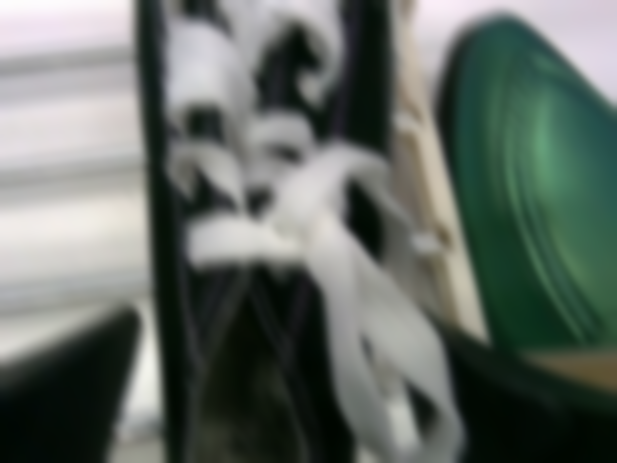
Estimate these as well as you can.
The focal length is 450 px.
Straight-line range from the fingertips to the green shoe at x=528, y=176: 11.6cm.
